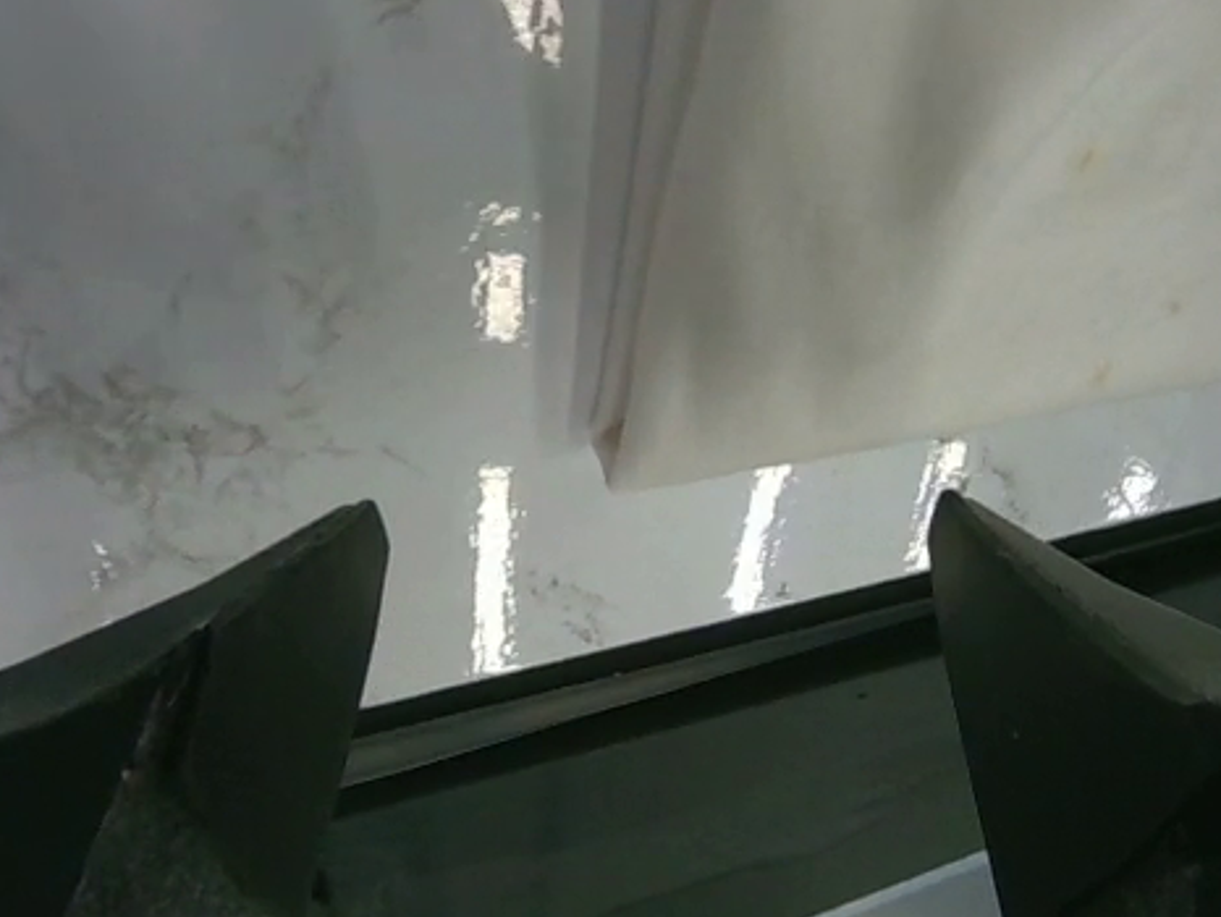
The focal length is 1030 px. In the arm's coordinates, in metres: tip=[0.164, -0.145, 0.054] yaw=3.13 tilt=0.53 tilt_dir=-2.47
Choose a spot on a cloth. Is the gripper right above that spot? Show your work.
Cloth: at (1070, 184)
Spot straight below the gripper: (540, 370)
Error right in the picture ≈ 0.094 m
Error up in the picture ≈ 0.030 m
Picture right, in the arm's axes = (cos(yaw), sin(yaw)) = (cos(3.13), sin(3.13)) = (-1.000, 0.012)
Picture up, in the arm's axes = (-sin(yaw), cos(yaw)) = (-0.012, -1.000)
Move = error right · picture right + error up · picture up = 0.094 · (-1.000, 0.012) + 0.030 · (-0.012, -1.000) = (-0.094, -0.029) m
New position = tip + move = (0.164, -0.145) + (-0.094, -0.029) = (0.070, -0.174) m
Length of the move = √((-0.094)² + (-0.029)²) = 0.098 m
Lined up (within 0.02 m)? 0.098 ≥ 0.02, so no
